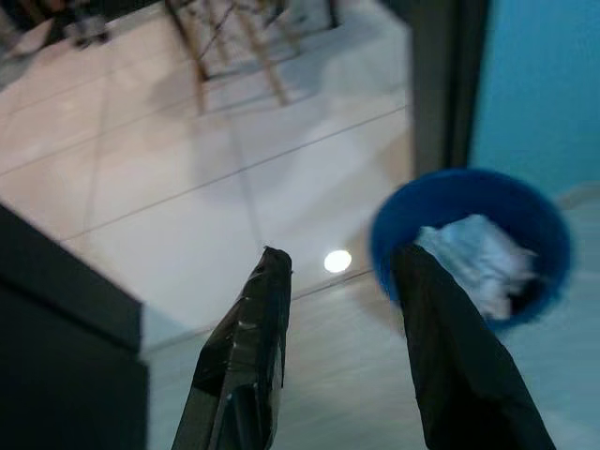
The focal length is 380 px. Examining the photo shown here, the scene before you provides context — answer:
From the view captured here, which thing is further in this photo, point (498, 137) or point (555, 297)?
point (498, 137)

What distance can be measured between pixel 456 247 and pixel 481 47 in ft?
1.16

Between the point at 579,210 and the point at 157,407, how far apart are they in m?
1.03

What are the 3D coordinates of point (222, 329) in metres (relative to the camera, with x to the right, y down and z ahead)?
(-0.016, 0.020, 0.073)

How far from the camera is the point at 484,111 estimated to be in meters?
0.58

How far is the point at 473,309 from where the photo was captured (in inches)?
3.01

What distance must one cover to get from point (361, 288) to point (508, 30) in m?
0.57

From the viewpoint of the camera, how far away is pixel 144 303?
0.99m

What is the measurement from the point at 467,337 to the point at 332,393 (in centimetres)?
79.3

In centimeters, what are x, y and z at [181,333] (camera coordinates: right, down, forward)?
(-29.5, 26.2, 91.1)

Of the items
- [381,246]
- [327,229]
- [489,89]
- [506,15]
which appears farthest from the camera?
[327,229]

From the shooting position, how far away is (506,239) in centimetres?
67.6

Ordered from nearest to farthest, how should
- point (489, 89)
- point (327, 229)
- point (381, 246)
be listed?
point (489, 89) → point (381, 246) → point (327, 229)

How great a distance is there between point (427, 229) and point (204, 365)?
0.72 m

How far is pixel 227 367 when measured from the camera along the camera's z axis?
0.207 ft

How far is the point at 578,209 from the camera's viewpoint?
84.8cm

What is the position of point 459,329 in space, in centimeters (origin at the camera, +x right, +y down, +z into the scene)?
(2.9, 2.0, 7.0)

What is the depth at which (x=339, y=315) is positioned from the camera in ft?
2.82

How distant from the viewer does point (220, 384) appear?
0.06 m

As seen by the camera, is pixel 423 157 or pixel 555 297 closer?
pixel 555 297

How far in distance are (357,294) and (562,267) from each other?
0.43m

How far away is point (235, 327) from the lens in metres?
0.07
